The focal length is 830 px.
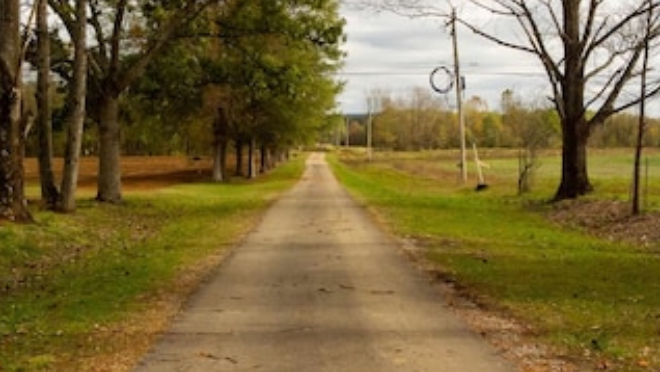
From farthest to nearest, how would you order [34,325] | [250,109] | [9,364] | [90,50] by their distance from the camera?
[250,109]
[90,50]
[34,325]
[9,364]

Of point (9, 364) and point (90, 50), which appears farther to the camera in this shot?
point (90, 50)

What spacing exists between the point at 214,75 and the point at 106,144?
955cm

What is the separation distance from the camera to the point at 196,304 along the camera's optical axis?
31.0 ft

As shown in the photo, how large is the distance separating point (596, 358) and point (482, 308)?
2.34 meters

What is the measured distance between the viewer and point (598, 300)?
9.86m

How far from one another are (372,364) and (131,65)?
20351 mm

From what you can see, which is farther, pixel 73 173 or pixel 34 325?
pixel 73 173

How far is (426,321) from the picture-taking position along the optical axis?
8.55 m

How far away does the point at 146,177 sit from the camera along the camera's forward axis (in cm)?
4798

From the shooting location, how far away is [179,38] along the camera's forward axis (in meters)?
24.2

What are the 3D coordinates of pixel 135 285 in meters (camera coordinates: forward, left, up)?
(10.79, 2.54, -1.30)

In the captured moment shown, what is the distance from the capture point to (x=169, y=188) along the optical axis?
1384 inches

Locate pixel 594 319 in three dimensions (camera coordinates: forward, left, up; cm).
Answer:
(880, -279, -140)

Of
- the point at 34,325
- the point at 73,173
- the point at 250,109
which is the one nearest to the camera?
the point at 34,325

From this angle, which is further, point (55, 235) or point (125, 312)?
point (55, 235)

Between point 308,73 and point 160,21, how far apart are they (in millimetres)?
9165

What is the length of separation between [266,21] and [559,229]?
1089cm

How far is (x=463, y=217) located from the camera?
2160 centimetres

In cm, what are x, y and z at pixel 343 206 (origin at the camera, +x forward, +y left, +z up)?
(2570, -41, -64)

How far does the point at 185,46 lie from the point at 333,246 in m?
18.1

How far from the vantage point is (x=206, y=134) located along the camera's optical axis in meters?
45.8

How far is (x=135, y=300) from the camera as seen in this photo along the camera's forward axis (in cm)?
979
